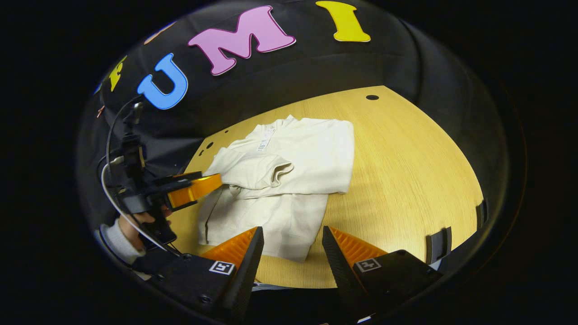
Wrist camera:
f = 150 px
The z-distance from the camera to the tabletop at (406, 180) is 9 inches.
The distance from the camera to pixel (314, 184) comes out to 11 inches.
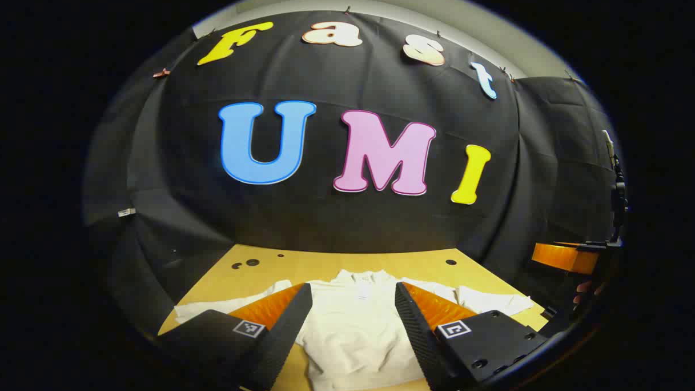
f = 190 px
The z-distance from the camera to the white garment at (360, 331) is 13 inches.
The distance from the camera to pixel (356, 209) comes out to 26 inches.
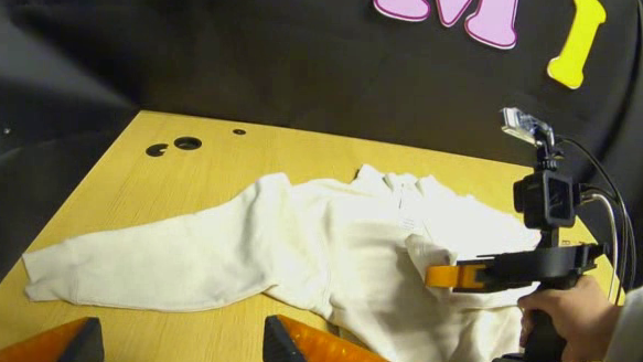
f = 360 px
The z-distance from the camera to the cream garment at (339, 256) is 18 inches.
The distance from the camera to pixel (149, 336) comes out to 11 inches.
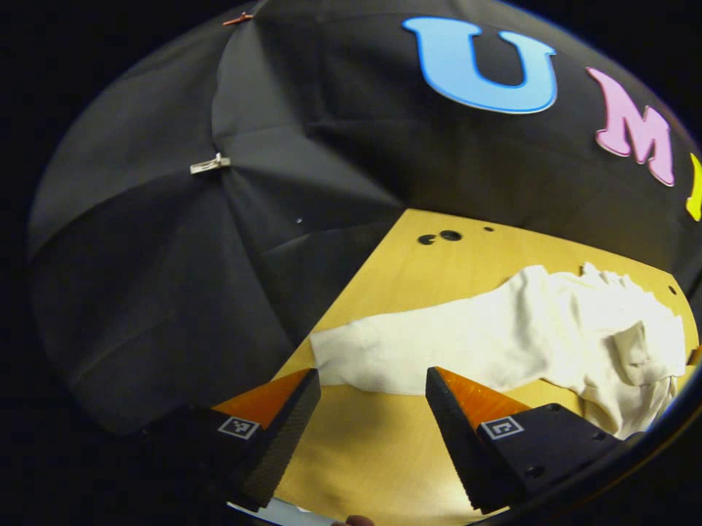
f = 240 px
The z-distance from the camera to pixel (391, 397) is 8 inches.
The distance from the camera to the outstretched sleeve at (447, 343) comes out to 10 inches.
